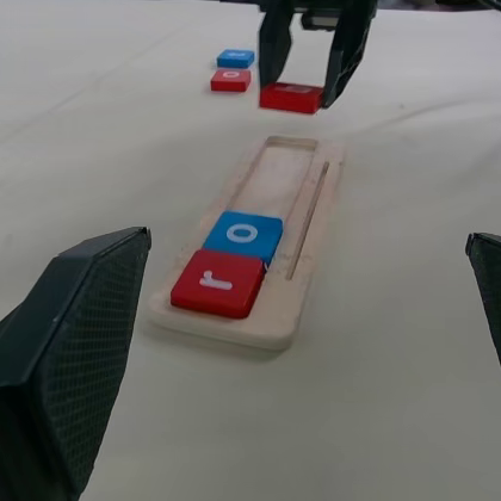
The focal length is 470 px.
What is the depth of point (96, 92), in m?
0.397
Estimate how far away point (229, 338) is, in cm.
16.7
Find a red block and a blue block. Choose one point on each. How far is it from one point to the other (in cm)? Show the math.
Red block: at (220, 283), depth ~ 17.8 cm
Blue block: at (241, 233), depth ~ 20.3 cm
Gap in the image plane ~ 1.9 cm
Depth gap = 20.3 - 17.8 = 2.5 cm
Total distance = sqrt(gap in the image plane**2 + depth gap**2) = sqrt(1.9**2 + 2.5**2) = 3.1 cm
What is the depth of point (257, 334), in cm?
16.4
